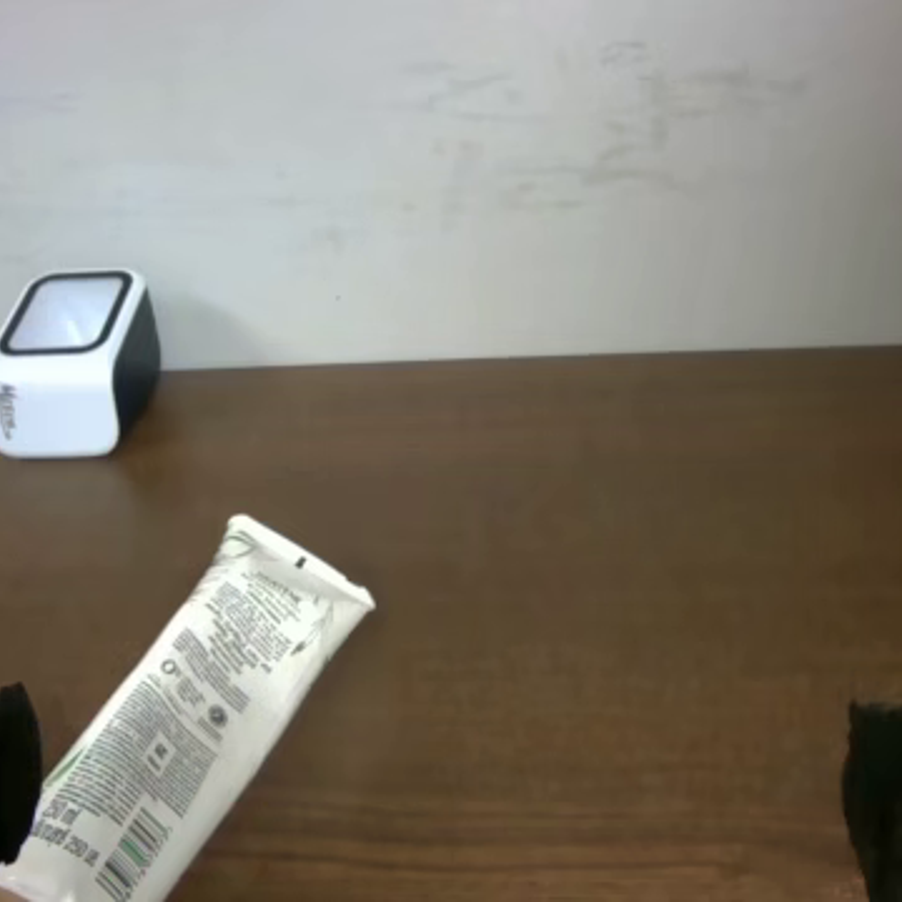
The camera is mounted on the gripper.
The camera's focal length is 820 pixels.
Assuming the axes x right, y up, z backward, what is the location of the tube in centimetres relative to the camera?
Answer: -8.6, -10.4, -25.4
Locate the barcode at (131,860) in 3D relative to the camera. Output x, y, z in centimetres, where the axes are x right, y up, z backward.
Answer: -8.5, -12.1, -23.7
